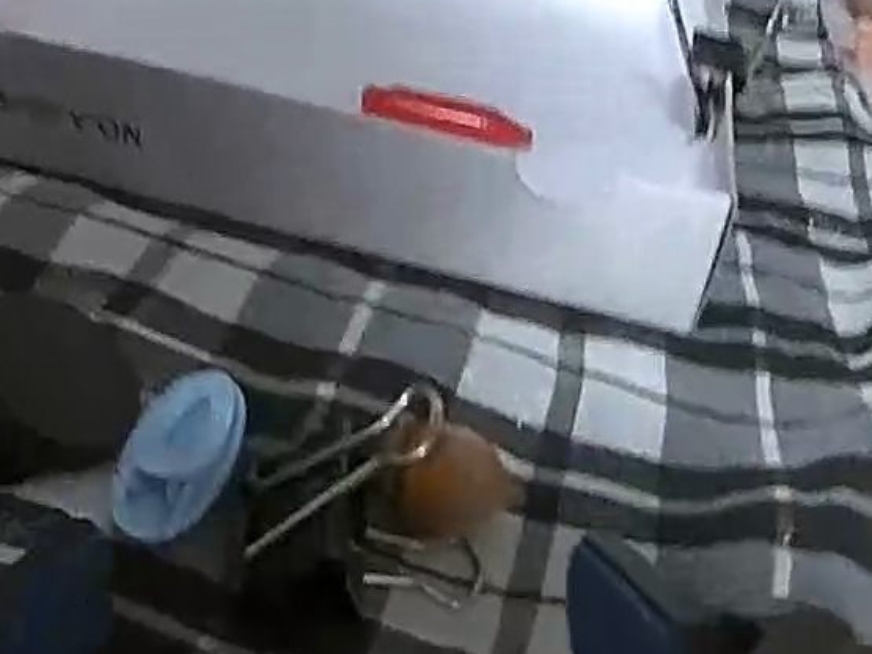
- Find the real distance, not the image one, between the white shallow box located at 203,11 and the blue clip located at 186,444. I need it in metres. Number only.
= 0.209
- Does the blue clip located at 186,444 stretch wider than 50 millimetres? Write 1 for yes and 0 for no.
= 0
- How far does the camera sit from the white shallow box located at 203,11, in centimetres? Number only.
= 36.8
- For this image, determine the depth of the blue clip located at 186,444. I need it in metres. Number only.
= 0.193
